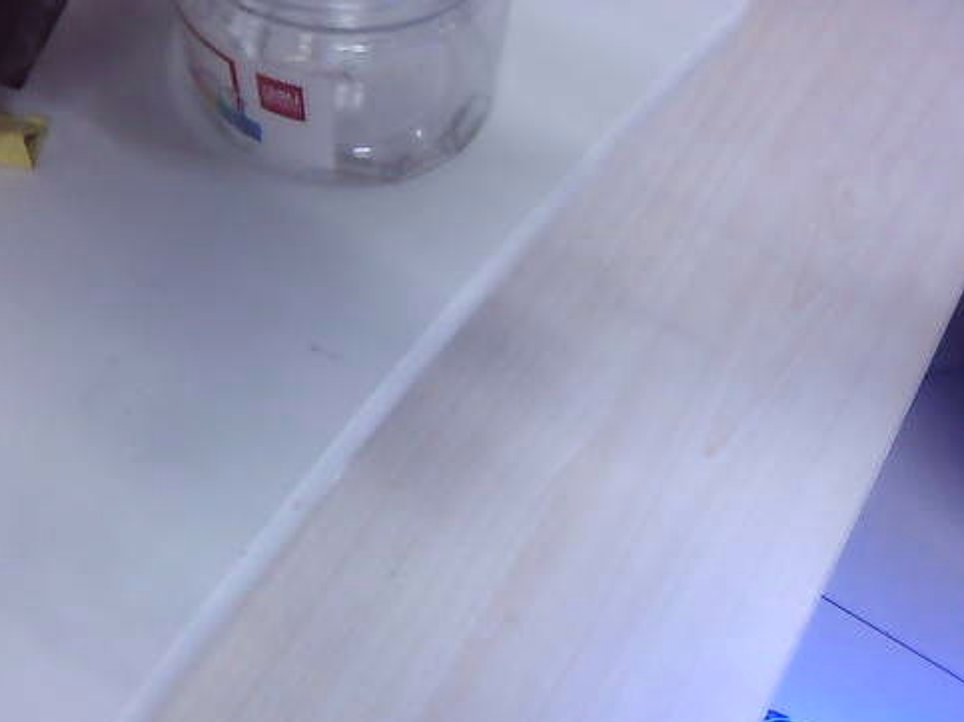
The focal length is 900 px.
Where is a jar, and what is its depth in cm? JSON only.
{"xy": [336, 88], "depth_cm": 25.5}
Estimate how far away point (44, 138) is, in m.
0.278
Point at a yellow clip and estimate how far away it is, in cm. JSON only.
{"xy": [12, 138], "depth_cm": 26.8}
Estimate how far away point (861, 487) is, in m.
0.337
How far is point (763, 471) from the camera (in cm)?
33.4
